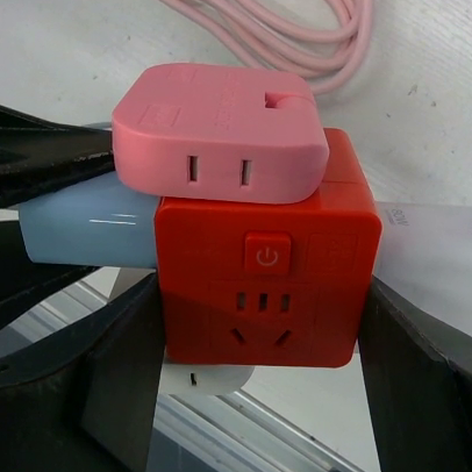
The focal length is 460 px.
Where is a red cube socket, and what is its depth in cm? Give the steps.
Location: (264, 281)
Edges: (159, 261), (376, 244)
Size in the image = sqrt((376 - 159)**2 + (261 - 244)**2) = 218 px
Physical size ~ 5.8 cm
Depth = focal length * physical size / size in the image = 460 * 5.8 / 218 = 12.2 cm
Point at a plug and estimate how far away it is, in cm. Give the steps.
Location: (207, 133)
Edges: (112, 126), (325, 139)
Size in the image = sqrt((325 - 112)**2 + (139 - 126)**2) = 213 px
Physical size ~ 5.0 cm
Depth = focal length * physical size / size in the image = 460 * 5.0 / 213 = 10.8 cm
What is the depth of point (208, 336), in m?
0.14
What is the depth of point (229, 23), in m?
0.29
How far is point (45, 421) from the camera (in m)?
0.07
